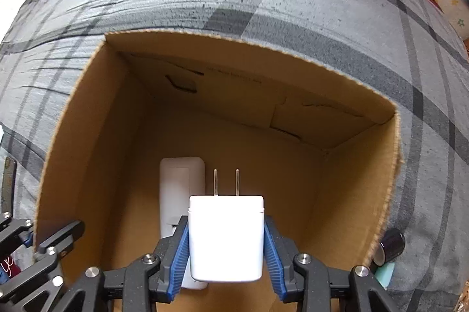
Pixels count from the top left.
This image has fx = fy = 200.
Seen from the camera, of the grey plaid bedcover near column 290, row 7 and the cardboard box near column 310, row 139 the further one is the grey plaid bedcover.
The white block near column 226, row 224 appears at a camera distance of 10.1 centimetres.
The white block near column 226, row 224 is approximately 4.0 centimetres in width.
